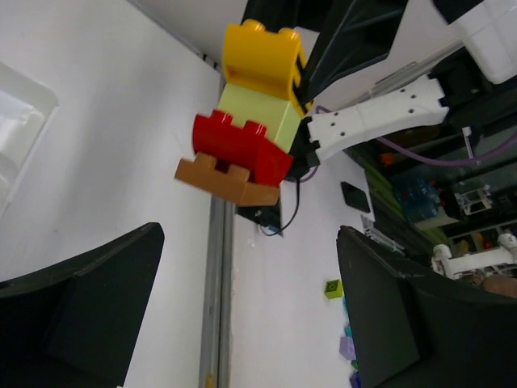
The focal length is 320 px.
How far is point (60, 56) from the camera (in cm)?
40.0
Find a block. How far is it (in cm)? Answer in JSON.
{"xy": [246, 104], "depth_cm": 13.7}
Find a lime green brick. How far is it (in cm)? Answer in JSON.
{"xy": [333, 287], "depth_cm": 64.5}
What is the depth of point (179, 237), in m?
0.435
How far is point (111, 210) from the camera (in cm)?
37.5
